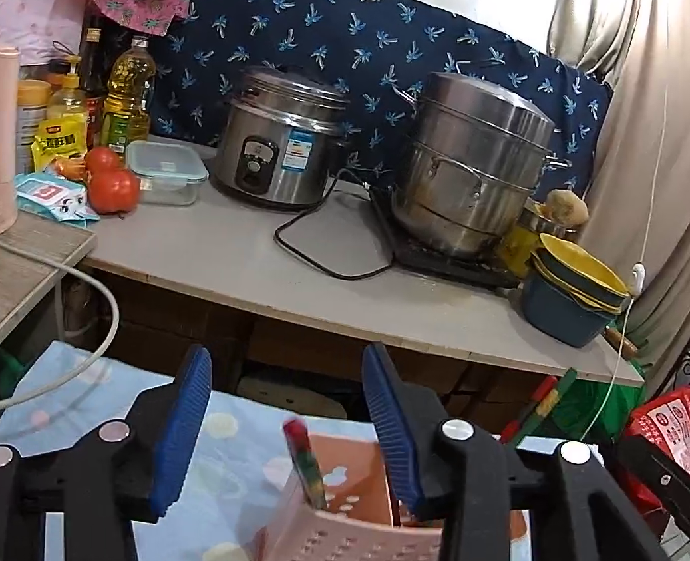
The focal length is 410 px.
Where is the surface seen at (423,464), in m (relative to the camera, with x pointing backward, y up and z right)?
(-0.077, -0.037, 0.017)

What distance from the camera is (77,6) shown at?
623 mm

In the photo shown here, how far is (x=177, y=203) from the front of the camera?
2.207ft

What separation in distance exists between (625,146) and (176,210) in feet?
3.589

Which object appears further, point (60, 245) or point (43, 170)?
point (43, 170)

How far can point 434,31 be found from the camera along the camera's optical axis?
867mm

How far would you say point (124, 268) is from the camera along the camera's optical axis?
489mm

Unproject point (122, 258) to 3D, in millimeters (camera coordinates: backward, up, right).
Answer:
(-499, 26, -302)

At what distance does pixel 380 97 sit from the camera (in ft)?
3.152

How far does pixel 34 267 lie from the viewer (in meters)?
0.370

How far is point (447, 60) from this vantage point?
0.906m

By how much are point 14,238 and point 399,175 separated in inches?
26.92

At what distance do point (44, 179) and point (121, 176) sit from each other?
13.9cm

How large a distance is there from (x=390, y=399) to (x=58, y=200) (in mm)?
594

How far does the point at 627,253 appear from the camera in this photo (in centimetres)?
100.6

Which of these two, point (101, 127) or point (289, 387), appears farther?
point (289, 387)

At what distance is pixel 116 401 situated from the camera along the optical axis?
0.346 m

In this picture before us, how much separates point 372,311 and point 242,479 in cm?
32.6

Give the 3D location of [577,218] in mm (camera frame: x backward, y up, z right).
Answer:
(-850, 131, 557)

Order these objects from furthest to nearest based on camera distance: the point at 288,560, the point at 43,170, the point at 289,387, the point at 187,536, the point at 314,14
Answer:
the point at 289,387 → the point at 314,14 → the point at 43,170 → the point at 187,536 → the point at 288,560

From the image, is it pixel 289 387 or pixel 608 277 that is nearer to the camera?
pixel 608 277

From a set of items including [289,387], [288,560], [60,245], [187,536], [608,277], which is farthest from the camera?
[289,387]

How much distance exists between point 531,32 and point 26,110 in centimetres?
130.7
